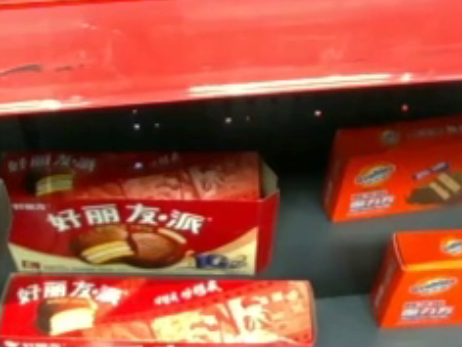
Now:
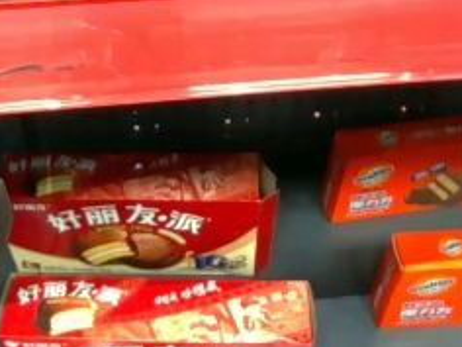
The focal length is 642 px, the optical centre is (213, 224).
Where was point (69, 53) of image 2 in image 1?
[68, 54]
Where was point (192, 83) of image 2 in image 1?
[193, 83]
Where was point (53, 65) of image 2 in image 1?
[53, 66]
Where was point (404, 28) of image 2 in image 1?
[405, 28]
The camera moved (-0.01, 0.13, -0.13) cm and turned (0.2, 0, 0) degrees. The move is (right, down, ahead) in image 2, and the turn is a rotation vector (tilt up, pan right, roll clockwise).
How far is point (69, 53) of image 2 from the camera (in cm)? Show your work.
In image 1: (68, 54)
Lens distortion: small
With the camera's turn undone = (68, 54) rotated by (-0.2, 0, 0) degrees = (68, 56)
Shift in y = 56 - 53 = 3 px, too small to triangulate
Depth ≈ 24.5 cm
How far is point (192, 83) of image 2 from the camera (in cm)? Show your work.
In image 1: (193, 83)
Lens distortion: small
With the camera's turn undone = (193, 83) rotated by (-0.2, 0, 0) degrees = (193, 85)
Shift in y = 85 - 83 = 2 px, too small to triangulate
Depth ≈ 26.0 cm
